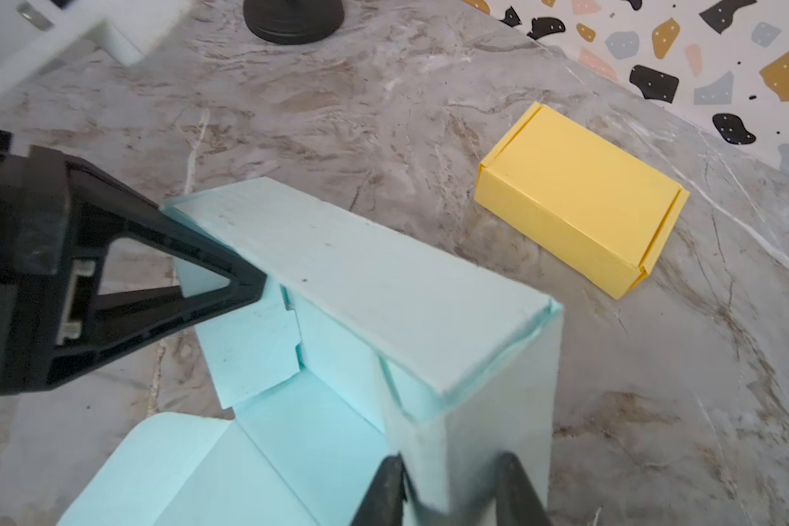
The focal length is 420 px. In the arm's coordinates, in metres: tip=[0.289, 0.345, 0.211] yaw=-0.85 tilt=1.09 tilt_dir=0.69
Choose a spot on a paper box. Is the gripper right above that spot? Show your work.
Paper box: pixel (392, 350)
Going straight down, the gripper lands at: (445, 477)
Error right in the picture ≈ -0.012 m
Error up in the picture ≈ 0.018 m
Picture right, in the arm's axes = (cos(yaw), sin(yaw)) = (cos(-0.85), sin(-0.85)) = (0.660, -0.751)
Picture up, in the arm's axes = (-sin(yaw), cos(yaw)) = (0.751, 0.660)
Move = error right × picture right + error up × picture up = -0.012 × (0.660, -0.751) + 0.018 × (0.751, 0.660) = (0.006, 0.021) m
Target = tip + move = (0.289, 0.345) + (0.006, 0.021) = (0.295, 0.366) m
Length of the move = √(0.006² + 0.021²) = 0.022 m
Lined up (within 0.02 m)? 0.022 ≥ 0.02, so no
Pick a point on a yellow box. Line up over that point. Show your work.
Yellow box: pixel (578, 194)
Going straight down, the gripper lands at: (445, 477)
Error right in the picture ≈ 0.117 m
Error up in the picture ≈ 0.212 m
Picture right, in the arm's axes = (cos(yaw), sin(yaw)) = (cos(-0.85), sin(-0.85)) = (0.660, -0.751)
Picture up, in the arm's axes = (-sin(yaw), cos(yaw)) = (0.751, 0.660)
Move = error right × picture right + error up × picture up = 0.117 × (0.660, -0.751) + 0.212 × (0.751, 0.660) = (0.236, 0.052) m
Target = tip + move = (0.289, 0.345) + (0.236, 0.052) = (0.525, 0.397) m
Length of the move = √(0.236² + 0.052²) = 0.242 m
Already lined up (within 0.02 m)? 0.242 ≥ 0.02, so no
